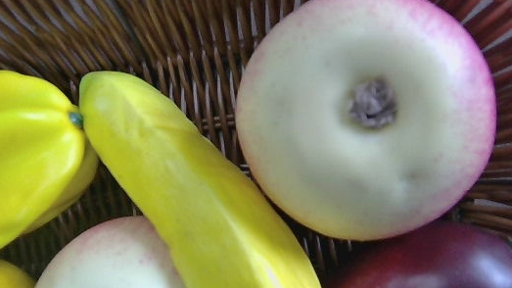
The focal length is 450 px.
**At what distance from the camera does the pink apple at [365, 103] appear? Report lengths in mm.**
123 mm

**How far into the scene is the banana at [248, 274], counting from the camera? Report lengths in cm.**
13.4 cm

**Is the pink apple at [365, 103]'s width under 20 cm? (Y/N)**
Y

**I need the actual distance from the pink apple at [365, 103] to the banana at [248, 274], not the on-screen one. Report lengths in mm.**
60 mm

